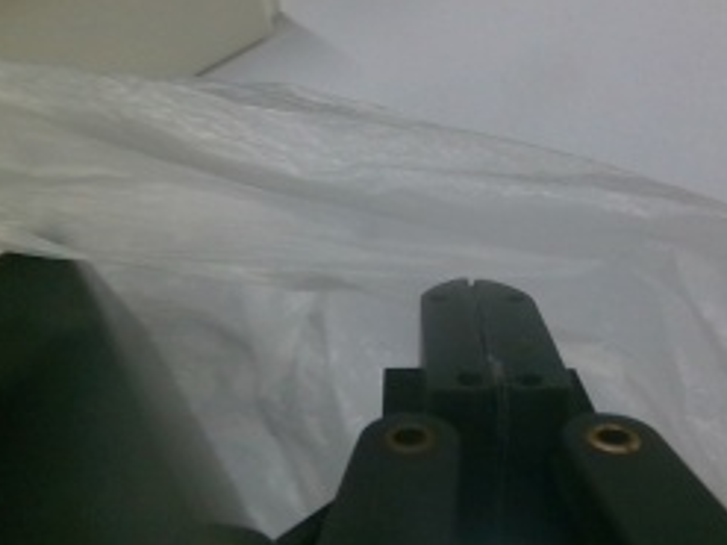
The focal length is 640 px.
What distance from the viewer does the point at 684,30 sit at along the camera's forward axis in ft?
0.906

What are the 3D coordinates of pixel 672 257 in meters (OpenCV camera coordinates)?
(0.104, -0.005, 0.207)

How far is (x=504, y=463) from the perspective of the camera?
0.257 feet

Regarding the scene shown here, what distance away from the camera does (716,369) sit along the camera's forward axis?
7.07 inches

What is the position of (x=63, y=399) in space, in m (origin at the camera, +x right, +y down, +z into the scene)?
(-0.068, 0.029, 0.150)

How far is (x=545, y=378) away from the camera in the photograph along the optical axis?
80 mm

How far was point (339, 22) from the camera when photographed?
13.02 inches

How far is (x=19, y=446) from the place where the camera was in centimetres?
14.5

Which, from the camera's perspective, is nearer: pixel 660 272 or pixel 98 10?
pixel 660 272

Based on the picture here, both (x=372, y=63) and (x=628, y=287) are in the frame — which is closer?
(x=628, y=287)

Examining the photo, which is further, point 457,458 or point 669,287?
point 669,287

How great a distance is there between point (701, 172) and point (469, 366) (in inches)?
7.37

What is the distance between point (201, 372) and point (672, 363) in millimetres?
147

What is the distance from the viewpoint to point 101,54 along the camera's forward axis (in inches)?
11.33

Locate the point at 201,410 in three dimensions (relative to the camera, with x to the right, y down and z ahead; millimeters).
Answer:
(-50, 43, 202)

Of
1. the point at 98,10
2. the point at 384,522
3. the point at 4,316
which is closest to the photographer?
the point at 384,522

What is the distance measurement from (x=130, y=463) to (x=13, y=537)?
33mm

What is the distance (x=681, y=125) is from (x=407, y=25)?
142 millimetres

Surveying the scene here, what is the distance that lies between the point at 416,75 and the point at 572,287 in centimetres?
13.4

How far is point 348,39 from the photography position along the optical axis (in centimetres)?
32.0

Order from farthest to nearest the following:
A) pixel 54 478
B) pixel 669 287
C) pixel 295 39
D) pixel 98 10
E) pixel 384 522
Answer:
pixel 295 39
pixel 98 10
pixel 669 287
pixel 54 478
pixel 384 522

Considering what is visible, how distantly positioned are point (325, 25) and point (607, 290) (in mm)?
208

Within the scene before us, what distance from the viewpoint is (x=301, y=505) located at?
0.177 meters
